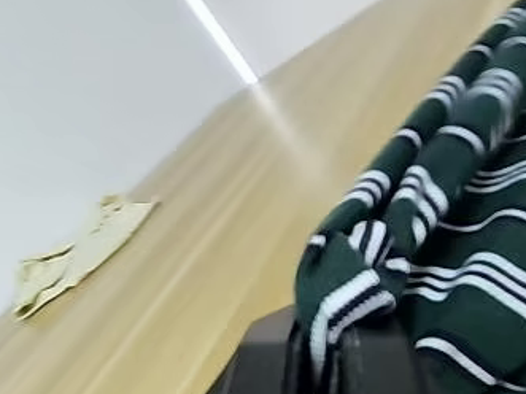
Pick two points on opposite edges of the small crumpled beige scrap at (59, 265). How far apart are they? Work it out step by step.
True span ≈ 21.9 cm
Edges: (13, 303), (140, 202)
Span in the image = √((140 − 13)² + (303 − 202)²) = 162 px
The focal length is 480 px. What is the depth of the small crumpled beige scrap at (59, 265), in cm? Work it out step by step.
Distance = focal length × true span ÷ span in the image = 480 × 21.9 ÷ 162 = 64.9 cm
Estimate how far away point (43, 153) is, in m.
0.730
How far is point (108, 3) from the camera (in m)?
0.822
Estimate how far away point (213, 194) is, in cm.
55.1
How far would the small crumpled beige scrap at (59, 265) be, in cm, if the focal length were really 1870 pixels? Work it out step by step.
Distance = focal length × true span ÷ span in the image = 1870 × 21.9 ÷ 162 = 252.8 cm
